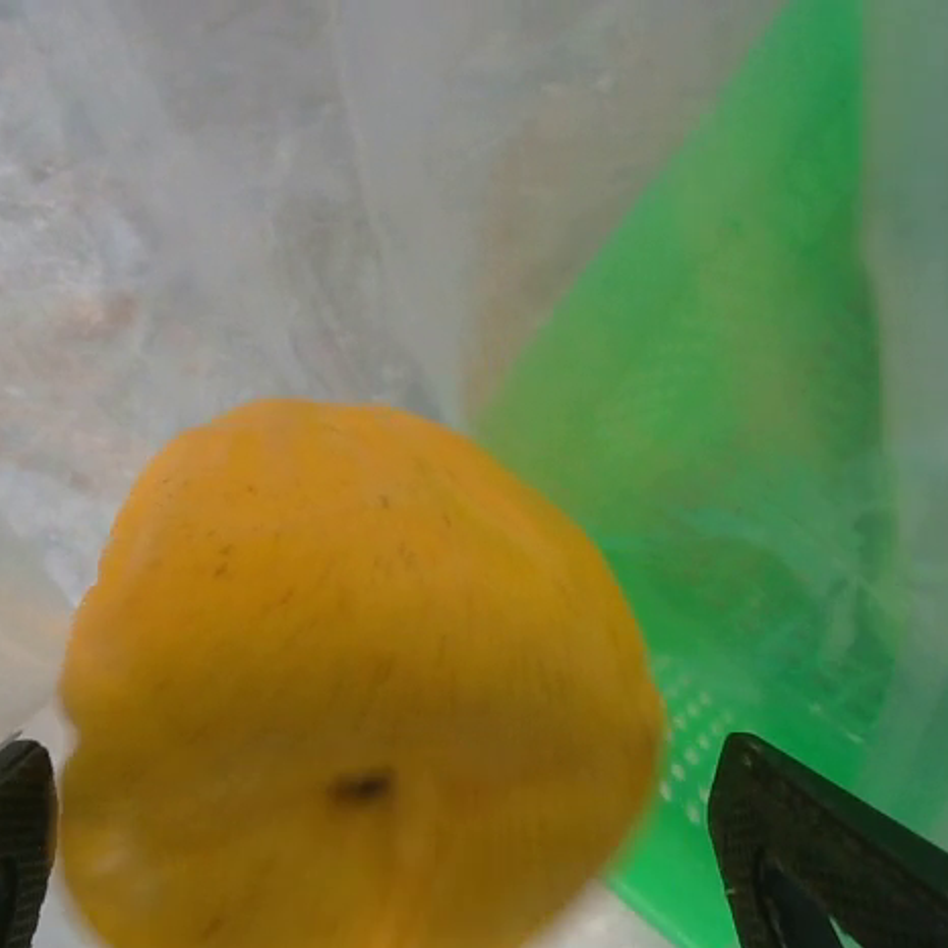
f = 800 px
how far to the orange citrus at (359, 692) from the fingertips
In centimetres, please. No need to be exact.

2 centimetres

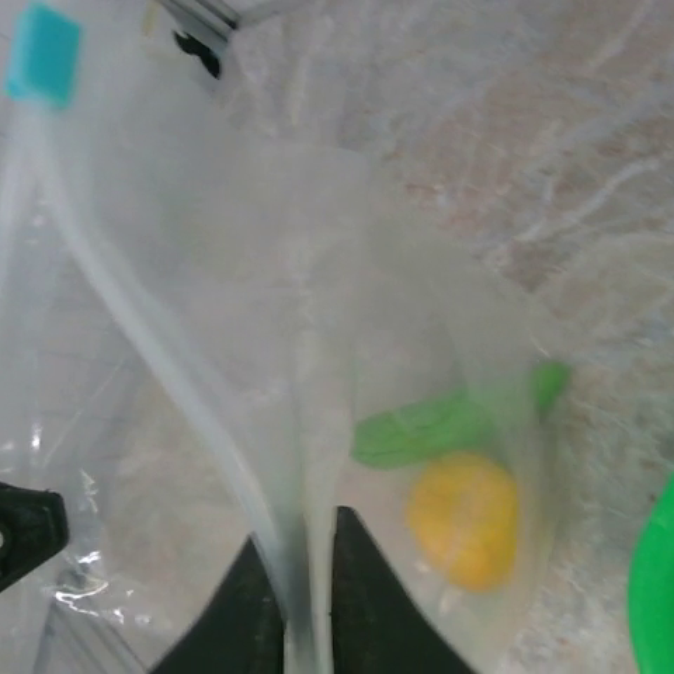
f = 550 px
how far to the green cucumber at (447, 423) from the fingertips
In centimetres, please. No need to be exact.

28 centimetres

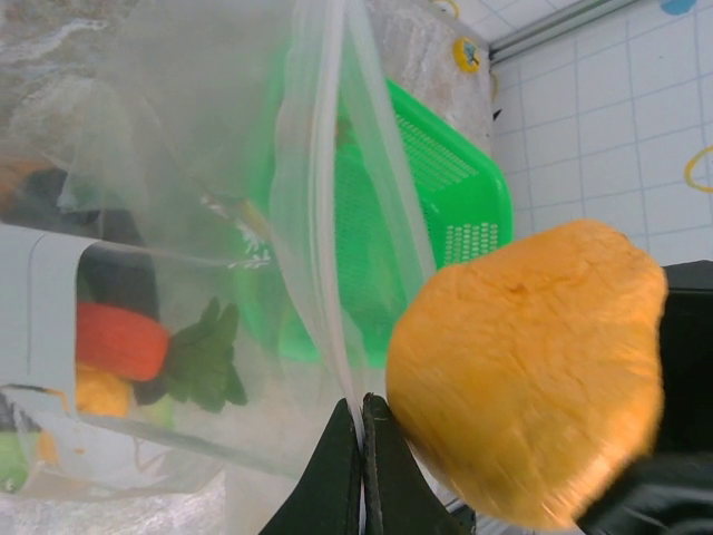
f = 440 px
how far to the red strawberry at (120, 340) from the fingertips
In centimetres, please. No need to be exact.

25 centimetres

